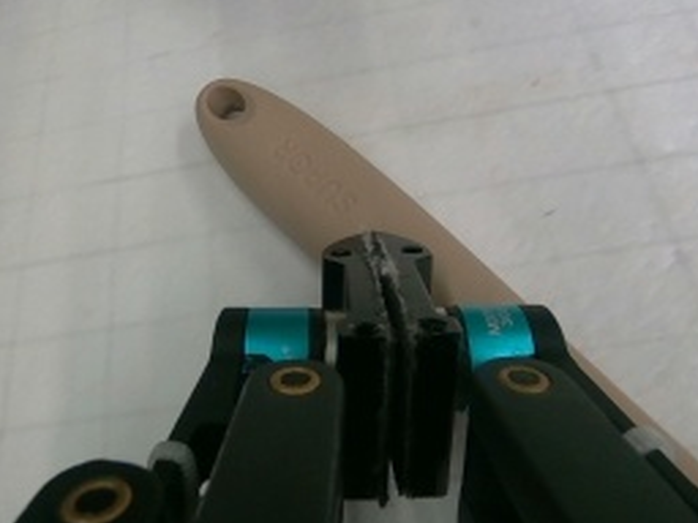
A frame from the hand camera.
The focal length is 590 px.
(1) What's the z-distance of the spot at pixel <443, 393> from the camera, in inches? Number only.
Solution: 3.0
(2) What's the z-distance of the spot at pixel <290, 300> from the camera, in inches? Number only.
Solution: 4.8
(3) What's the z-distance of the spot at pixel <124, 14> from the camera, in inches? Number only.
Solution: 6.8
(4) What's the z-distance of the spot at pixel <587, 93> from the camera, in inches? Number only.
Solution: 5.6
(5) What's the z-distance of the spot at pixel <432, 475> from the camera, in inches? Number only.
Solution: 3.1
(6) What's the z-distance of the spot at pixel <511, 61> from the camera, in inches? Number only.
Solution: 5.8
